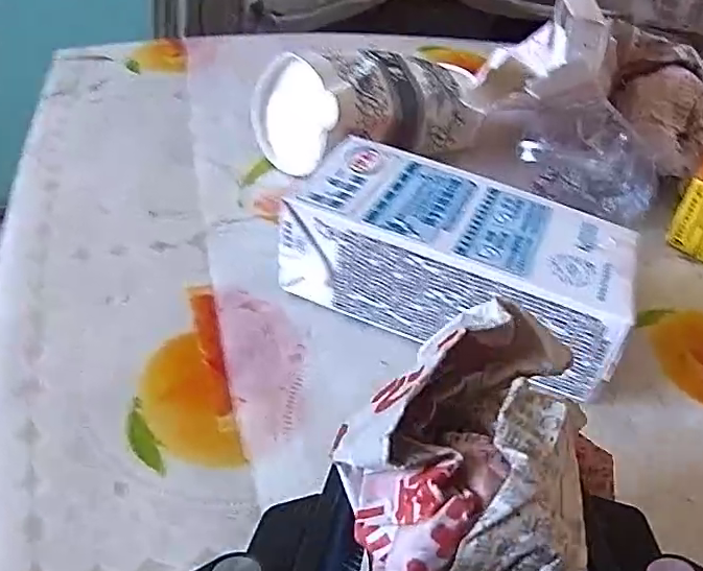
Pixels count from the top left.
Operator: Estimate the distance from the camera to the crumpled wrapper near x=470, y=513.
A. 4.6 cm
B. 15.1 cm
C. 8.3 cm
Robot: C.
Operator: I want to know how far the spot at pixel x=488, y=332 is from the camera.
A. 36.6 cm
B. 18.7 cm
C. 9.6 cm
Robot: C.
Operator: Is the spot at pixel x=80, y=29 nearer than 37 cm to the camera or not?
A. Yes
B. No
Robot: B.
Operator: The spot at pixel x=420, y=262 — depth?
A. 51.0 cm
B. 30.7 cm
C. 18.5 cm
D. 11.1 cm
Robot: C.
Operator: Which would the camera see as farther away: the spot at pixel x=227, y=78 or the spot at pixel x=234, y=218?
A. the spot at pixel x=234, y=218
B. the spot at pixel x=227, y=78
Robot: B.
